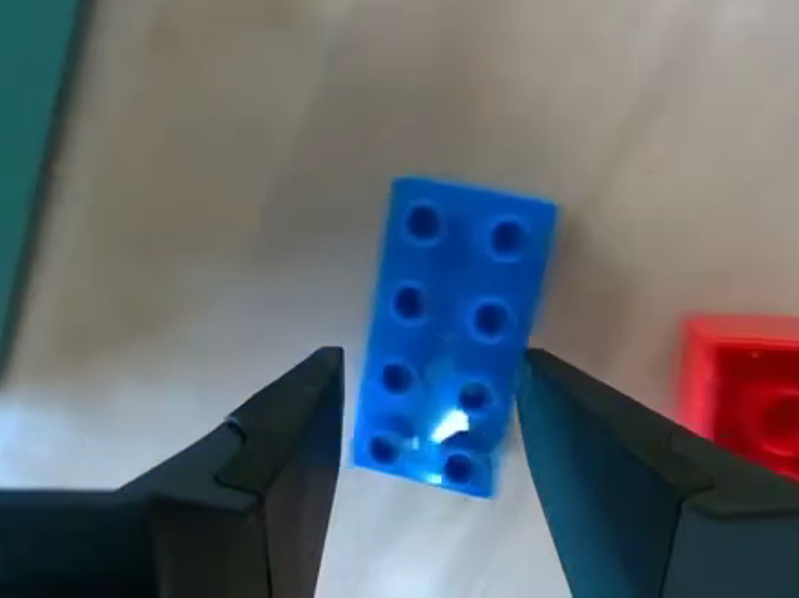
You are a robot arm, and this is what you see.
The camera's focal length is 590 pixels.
**Ignoring left-right and up-down, how far ahead of the fingers along the tool axis is the blue block @ (469, 234)? Report lengths in inches.**
0.4 in

**what correction lines the end effector up with the red block @ (790, 378)? horizontal and vertical
A) right 2.6 in and down 0.0 in
B) left 2.6 in and down 0.0 in**
A)

**Before approaching the blue block @ (469, 234), how far must I move horizontally and vertically to be lined up?
A) right 0.2 in and up 1.0 in
B) right 0.2 in and down 1.0 in**
A)

